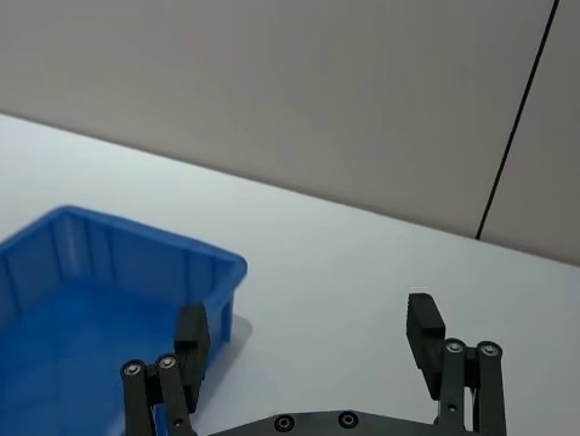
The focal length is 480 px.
**Question:** I'd like to know the distance between the point at <57, 185> and the point at <176, 22>. Give it in metres. Format: JSON
**Answer:** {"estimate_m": 0.245}

**Question:** I'd like to know the distance between the point at <356, 186> and the point at <373, 317>. Give it in metres. Format: JSON
**Answer:** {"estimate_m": 0.197}

**Question:** I'd like to know the distance between the point at <550, 235> and the point at <359, 367>. Give it in metres. Format: JSON
**Answer:** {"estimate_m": 0.286}

**Question:** Answer this for the image: the point at <384, 107> closer to the camera than the point at <373, 317>? Format: JSON
**Answer:** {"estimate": false}

**Question:** Range to the point at <176, 22>, in metres? Format: JSON
**Answer:** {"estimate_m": 0.565}

**Question:** How much distance separates the camera from the point at <359, 367>, in metres? Format: JSON
**Answer:** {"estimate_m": 0.384}

**Question:** From where this photo was taken, how far away is the point at <57, 185>, in metres? Format: JSON
**Answer:** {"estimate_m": 0.579}

